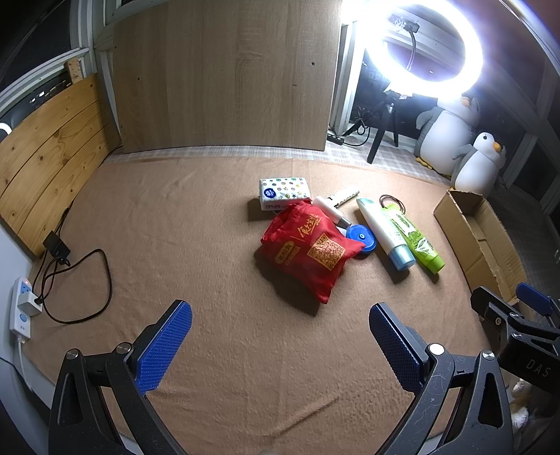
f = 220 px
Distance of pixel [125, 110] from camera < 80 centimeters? Yes
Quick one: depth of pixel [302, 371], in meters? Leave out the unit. 0.209
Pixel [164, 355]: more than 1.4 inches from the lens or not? Yes
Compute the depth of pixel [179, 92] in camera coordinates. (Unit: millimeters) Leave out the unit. 373
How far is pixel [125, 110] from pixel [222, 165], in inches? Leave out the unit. 13.5
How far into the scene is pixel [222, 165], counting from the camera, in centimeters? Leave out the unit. 41.9
